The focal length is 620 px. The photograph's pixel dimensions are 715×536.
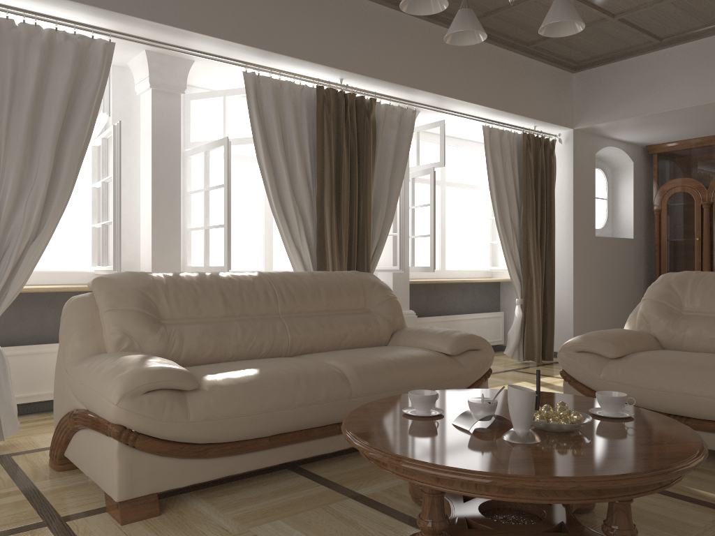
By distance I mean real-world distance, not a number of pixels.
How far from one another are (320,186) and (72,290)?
1742 millimetres

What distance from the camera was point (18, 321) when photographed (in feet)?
12.7

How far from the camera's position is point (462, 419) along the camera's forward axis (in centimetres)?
206

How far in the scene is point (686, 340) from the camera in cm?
339

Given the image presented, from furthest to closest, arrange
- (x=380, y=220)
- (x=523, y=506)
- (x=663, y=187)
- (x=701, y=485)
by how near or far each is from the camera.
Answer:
(x=663, y=187) > (x=380, y=220) > (x=701, y=485) > (x=523, y=506)

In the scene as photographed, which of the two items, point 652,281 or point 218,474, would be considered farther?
point 652,281

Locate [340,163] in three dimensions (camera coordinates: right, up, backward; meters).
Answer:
(-0.12, 0.75, -4.43)

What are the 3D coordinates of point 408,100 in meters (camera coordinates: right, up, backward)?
(0.40, 1.32, -4.88)

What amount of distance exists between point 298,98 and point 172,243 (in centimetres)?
132

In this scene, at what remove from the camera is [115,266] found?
3688 millimetres

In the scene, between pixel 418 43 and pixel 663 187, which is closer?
pixel 418 43

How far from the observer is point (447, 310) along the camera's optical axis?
20.8 ft

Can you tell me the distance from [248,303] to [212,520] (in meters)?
1.21

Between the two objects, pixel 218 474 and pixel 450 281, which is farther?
pixel 450 281

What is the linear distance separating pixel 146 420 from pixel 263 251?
9.71ft

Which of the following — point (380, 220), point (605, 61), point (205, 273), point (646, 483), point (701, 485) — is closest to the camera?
point (646, 483)

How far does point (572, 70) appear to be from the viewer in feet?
19.9

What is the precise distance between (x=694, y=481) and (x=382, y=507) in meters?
1.38

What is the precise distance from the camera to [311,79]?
14.1 ft

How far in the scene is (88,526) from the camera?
7.20 ft

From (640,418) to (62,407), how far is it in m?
2.38

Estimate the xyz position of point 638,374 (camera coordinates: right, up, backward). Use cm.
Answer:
(139, -53, -307)

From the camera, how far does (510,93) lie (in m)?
5.52
